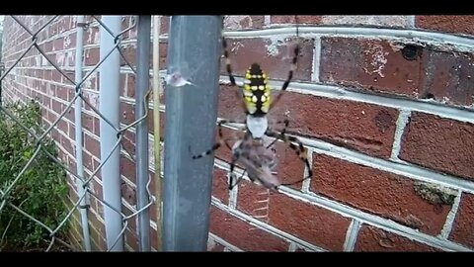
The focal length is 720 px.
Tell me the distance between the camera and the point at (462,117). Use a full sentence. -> The point at (462,117) appears at a camera distance of 0.707 meters.
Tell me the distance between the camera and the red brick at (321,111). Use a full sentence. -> The red brick at (321,111) appears at a camera distance of 0.798 meters.
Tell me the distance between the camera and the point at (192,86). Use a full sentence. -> The point at (192,86) appears at a camera distance of 0.640 meters.
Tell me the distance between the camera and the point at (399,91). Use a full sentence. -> The point at (399,91) appears at a camera distance of 0.737 meters.
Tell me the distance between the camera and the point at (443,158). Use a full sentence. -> The point at (443,158) appears at a camera distance of 0.725 meters.
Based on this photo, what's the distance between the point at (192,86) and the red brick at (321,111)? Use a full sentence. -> The Euclidean distance from the point at (192,86) to the red brick at (321,111) measures 0.208 meters.
